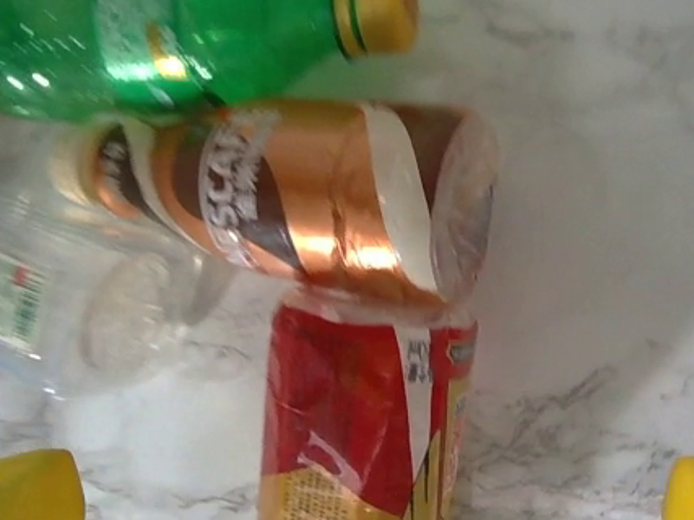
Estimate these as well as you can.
If you measured straight from the spot at (623,293) to the spot at (150,43) with a ruler, what would you get?

16.7 centimeters

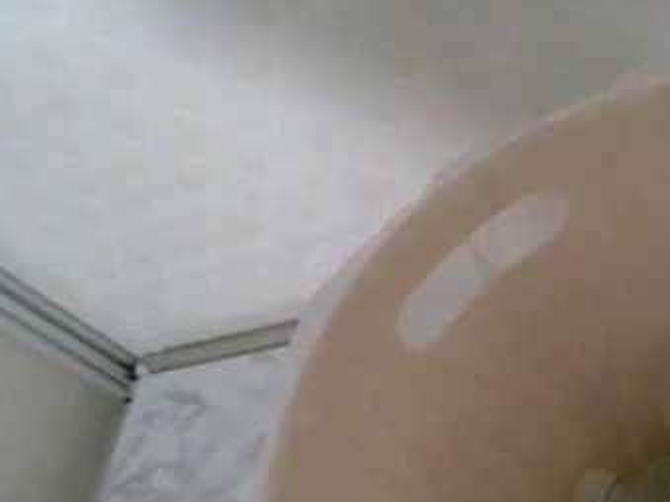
If you measured straight from the spot at (82,311) to the spot at (471,501) with a ruler, what would you get?

63.8 centimeters

